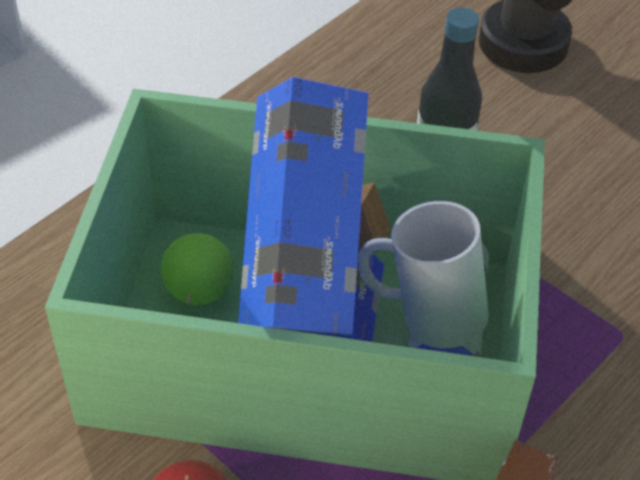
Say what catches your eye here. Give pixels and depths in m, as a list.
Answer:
- mug (439, 286): 0.936 m

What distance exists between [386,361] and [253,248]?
143mm

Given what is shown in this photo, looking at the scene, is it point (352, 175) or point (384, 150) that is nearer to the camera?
point (352, 175)

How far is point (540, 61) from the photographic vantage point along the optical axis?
1332 mm

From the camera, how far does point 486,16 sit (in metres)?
1.362

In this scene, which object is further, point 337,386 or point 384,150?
point 384,150

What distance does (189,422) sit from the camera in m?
0.983

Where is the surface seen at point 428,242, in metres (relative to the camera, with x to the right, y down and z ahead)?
(0.095, 0.002, 0.998)

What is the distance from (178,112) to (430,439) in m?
0.377

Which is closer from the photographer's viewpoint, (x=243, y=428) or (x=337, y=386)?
(x=337, y=386)

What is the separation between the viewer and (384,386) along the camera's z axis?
897mm

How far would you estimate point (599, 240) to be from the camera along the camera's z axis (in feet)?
3.865

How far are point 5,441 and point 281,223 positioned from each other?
1.113ft

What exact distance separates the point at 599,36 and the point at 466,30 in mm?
425

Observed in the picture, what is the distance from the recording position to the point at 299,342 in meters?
0.872

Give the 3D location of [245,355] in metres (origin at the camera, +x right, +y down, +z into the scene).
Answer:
(-0.058, 0.090, 0.895)

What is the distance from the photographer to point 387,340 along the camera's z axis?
108.1 cm

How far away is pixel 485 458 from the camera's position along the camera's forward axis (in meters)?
0.952
